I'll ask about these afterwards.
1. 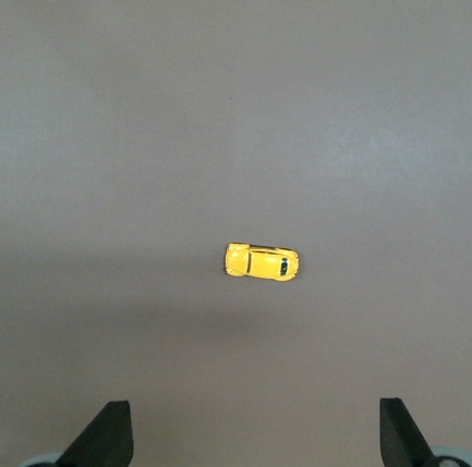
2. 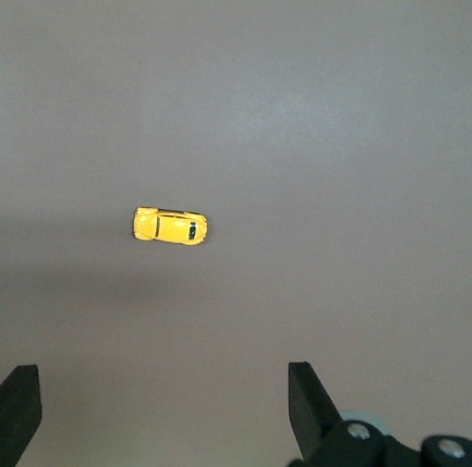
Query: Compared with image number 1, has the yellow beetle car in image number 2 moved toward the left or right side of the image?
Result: Left
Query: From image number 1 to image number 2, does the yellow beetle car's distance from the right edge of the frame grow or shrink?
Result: Grow
